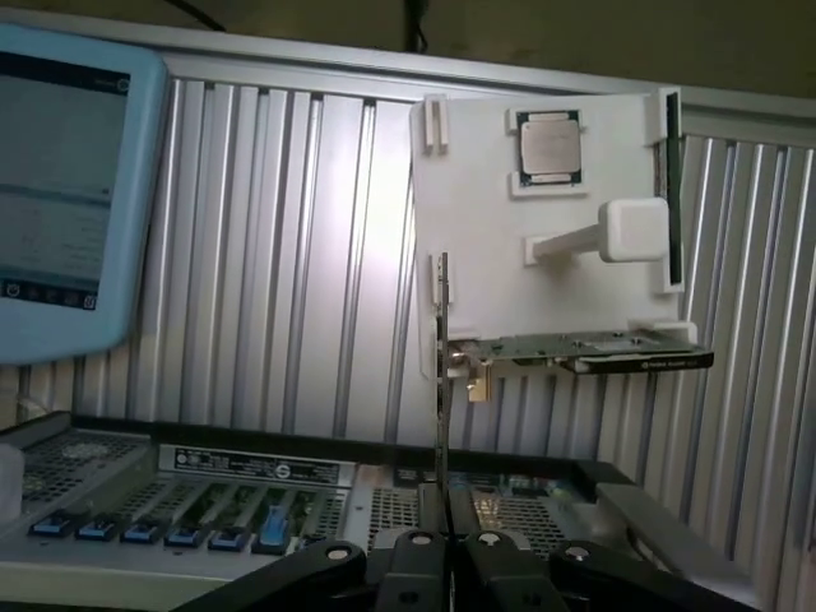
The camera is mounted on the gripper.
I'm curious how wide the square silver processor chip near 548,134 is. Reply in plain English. The square silver processor chip near 548,134: about 1.7 inches.
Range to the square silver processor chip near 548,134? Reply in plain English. That's 14.1 inches.
